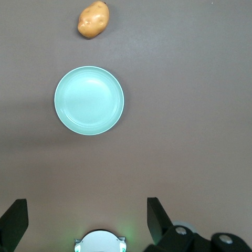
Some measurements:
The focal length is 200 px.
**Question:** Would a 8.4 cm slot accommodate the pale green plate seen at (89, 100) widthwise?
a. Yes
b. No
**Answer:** b

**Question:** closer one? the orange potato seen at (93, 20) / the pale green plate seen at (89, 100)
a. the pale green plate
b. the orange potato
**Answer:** b

